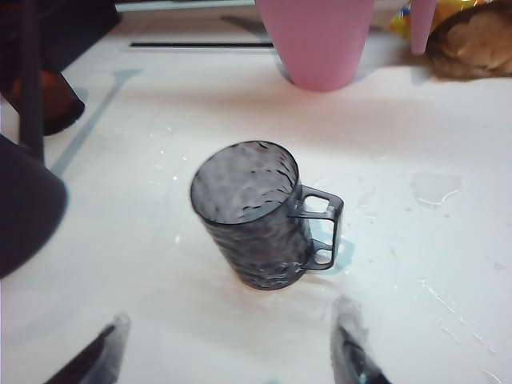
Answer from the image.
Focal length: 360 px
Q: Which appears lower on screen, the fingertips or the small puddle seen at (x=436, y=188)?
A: the fingertips
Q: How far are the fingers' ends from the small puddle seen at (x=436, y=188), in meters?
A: 0.282 m
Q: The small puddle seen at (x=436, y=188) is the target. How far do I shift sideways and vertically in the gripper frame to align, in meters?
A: 0.159 m to the right and 0.085 m down
